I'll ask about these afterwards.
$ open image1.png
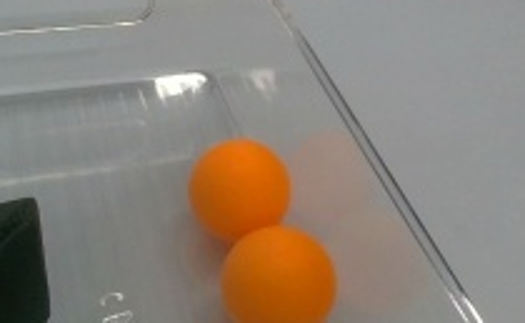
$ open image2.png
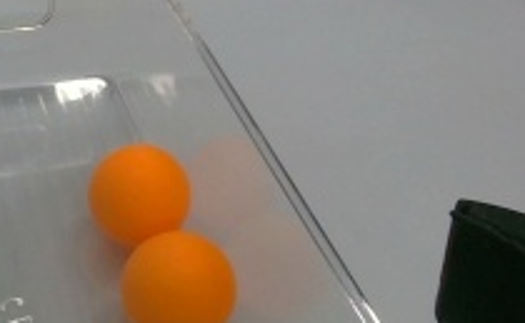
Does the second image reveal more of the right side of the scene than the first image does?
Yes.

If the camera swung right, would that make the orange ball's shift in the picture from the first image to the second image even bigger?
Yes.

